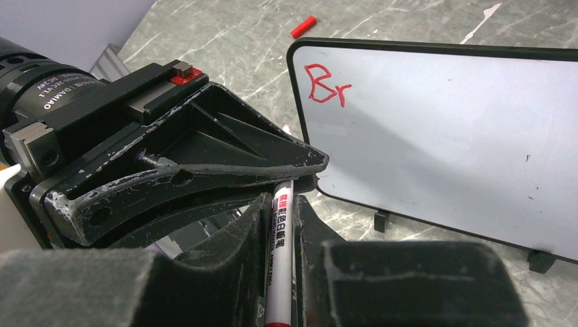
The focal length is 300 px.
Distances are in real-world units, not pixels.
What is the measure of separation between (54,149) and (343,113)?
0.211 m

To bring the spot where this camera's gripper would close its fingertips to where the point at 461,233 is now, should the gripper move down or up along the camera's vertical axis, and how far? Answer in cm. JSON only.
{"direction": "down", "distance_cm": 5.8}

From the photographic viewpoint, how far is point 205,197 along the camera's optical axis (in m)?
0.149

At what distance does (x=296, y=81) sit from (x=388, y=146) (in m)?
0.102

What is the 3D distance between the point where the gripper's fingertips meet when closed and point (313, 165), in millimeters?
29

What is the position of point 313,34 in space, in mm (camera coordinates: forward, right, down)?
(441, 29, -191)

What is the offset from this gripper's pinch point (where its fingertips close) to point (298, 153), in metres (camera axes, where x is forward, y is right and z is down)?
(0.018, 0.008, -0.024)

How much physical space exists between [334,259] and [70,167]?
0.373 ft

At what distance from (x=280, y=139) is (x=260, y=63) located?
333mm

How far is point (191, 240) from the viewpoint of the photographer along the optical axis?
471 millimetres

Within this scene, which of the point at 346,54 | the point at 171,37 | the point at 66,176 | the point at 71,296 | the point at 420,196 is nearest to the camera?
the point at 71,296

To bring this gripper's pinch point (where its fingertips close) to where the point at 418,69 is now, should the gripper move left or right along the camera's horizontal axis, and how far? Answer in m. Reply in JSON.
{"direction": "right", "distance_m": 0.092}

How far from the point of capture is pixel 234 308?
6.4cm

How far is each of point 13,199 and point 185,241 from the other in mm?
397

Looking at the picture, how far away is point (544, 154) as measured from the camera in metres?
0.212

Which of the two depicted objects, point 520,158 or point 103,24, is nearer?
point 520,158

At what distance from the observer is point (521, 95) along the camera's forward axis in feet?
0.618

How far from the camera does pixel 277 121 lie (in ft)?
1.459

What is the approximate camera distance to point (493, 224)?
289 mm

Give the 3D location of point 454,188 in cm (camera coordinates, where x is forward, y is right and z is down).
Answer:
(27.5, 15.0, 2.4)

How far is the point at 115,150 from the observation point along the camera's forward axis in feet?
0.380

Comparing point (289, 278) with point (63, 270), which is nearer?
point (63, 270)

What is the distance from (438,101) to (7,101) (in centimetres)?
24.9

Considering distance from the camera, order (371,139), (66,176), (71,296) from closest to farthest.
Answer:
(71,296) < (66,176) < (371,139)

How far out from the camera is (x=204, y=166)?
0.136m

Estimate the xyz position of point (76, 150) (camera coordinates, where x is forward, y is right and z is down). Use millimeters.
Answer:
(112, -84, -4)

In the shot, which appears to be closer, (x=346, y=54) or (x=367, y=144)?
(x=346, y=54)
